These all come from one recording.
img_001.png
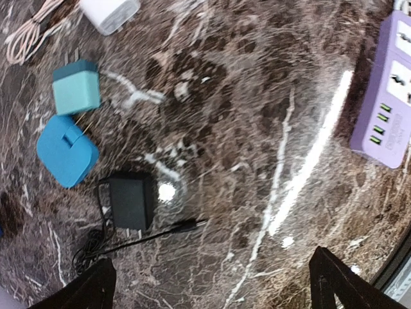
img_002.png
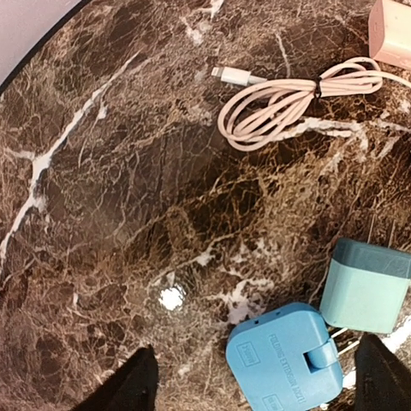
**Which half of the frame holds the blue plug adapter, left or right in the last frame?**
Right

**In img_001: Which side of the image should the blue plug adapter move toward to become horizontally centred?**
Right

